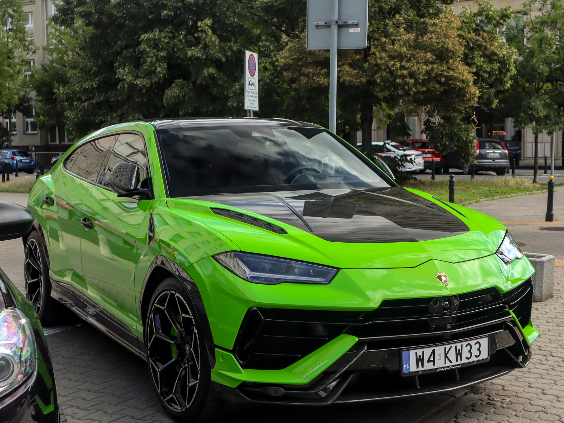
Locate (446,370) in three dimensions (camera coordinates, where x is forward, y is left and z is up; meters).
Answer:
(3.73, -0.79, -0.76)

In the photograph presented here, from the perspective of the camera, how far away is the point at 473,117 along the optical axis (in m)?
28.9

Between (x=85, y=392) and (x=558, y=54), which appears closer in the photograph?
(x=85, y=392)

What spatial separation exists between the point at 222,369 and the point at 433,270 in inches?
42.9

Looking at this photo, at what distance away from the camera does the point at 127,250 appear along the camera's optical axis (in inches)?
182

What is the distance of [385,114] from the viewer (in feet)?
100

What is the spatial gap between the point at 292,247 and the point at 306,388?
0.65 m

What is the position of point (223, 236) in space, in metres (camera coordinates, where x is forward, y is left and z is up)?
(3.81, 0.28, -0.12)

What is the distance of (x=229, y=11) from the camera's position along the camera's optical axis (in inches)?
1188

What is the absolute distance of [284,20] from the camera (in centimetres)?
2851

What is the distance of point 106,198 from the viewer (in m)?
5.11

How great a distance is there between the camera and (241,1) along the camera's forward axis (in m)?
31.1

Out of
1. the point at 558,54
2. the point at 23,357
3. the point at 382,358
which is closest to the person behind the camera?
the point at 23,357

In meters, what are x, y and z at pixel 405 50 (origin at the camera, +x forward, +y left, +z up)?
(23.45, -3.67, 4.79)

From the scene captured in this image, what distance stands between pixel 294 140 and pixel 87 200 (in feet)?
4.73

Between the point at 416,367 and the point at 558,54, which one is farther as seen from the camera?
the point at 558,54

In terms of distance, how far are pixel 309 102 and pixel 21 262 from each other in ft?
58.6

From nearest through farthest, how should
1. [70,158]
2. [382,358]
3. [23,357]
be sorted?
[23,357], [382,358], [70,158]

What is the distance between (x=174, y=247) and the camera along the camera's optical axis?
13.3 ft

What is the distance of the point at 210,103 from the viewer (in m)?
30.6

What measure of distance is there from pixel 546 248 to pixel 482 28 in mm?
17926

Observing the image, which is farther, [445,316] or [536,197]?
[536,197]

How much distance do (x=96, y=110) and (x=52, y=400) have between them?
30658 millimetres
